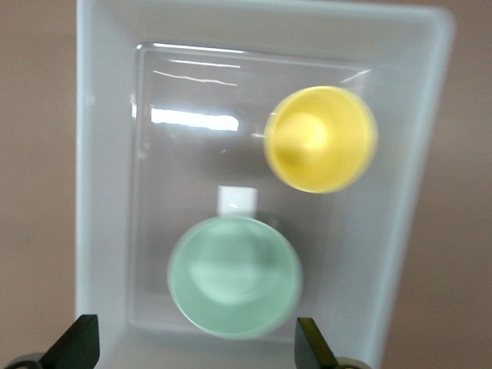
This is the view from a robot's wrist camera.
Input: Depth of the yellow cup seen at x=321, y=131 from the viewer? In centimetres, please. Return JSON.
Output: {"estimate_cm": 31.5}
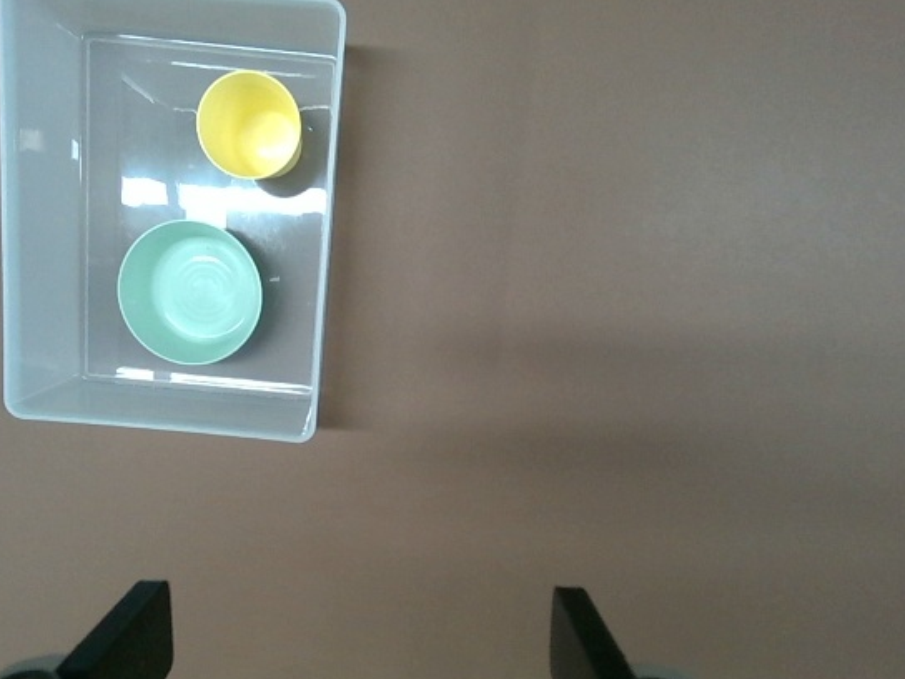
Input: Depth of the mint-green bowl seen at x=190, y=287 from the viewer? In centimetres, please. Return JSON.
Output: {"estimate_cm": 57.7}
